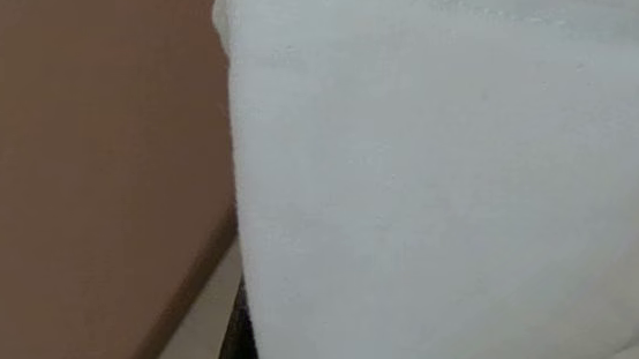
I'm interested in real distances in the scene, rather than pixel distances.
> how far is it pixel <110, 155> to pixel <193, 314>
Don't use digits.
thirty-one centimetres
> distance from camera to pixel <173, 54>? Don't use digits.
one hundred one centimetres
> Is pixel <193, 314> farther from the camera than pixel <64, 127>, or is it the other way around?
pixel <193, 314>
> Tell me the distance between pixel <64, 127> and pixel <113, 226>. Don't use digits.
seventeen centimetres
> Which has more distance from the camera: pixel <110, 155> or pixel <179, 318>?
pixel <179, 318>
> What's the distance to pixel <113, 226> from the camera position? Don't use digits.
one hundred two centimetres
> Give me the range from the camera to pixel <178, 147>. Don't use digits.
one hundred six centimetres
